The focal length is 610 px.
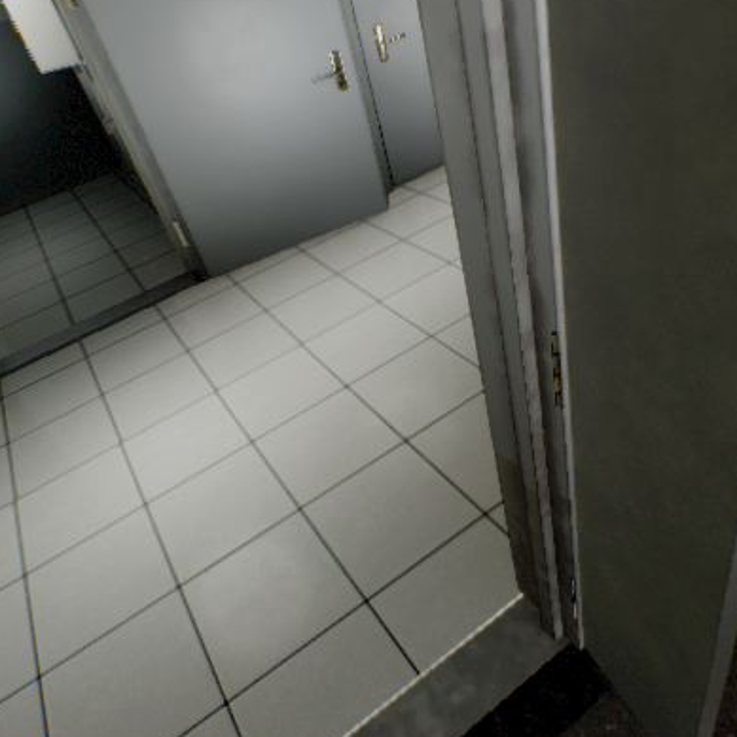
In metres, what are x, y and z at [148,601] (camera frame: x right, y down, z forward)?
(-0.77, 0.82, 2.18)

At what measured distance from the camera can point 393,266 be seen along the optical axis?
12.0ft

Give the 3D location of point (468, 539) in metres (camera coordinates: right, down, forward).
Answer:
(0.34, 0.58, 2.04)

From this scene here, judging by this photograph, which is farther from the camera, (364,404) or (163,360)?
(163,360)

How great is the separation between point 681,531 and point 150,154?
11.6ft

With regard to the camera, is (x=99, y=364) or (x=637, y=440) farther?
(x=99, y=364)

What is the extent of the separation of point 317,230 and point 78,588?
8.69ft

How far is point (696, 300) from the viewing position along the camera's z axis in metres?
0.70

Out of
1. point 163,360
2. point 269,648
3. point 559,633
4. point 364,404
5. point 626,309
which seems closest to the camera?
point 626,309

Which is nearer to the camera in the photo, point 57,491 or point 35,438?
point 57,491

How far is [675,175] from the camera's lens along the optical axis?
0.65m

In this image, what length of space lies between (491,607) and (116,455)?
74.5 inches

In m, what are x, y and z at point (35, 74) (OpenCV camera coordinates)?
(-3.37, -2.98, 6.25)

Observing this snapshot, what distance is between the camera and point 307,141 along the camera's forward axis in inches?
150

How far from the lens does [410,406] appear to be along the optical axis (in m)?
2.64

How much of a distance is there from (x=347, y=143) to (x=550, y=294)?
3248 mm

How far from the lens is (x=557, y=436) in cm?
119

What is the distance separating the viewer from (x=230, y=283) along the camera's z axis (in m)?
4.01

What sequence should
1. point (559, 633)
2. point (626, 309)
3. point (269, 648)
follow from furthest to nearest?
1. point (269, 648)
2. point (559, 633)
3. point (626, 309)

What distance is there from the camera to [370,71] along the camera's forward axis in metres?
4.08

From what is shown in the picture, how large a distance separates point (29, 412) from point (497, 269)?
3148 millimetres

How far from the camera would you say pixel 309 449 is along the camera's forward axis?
101 inches

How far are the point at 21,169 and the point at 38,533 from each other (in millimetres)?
5352
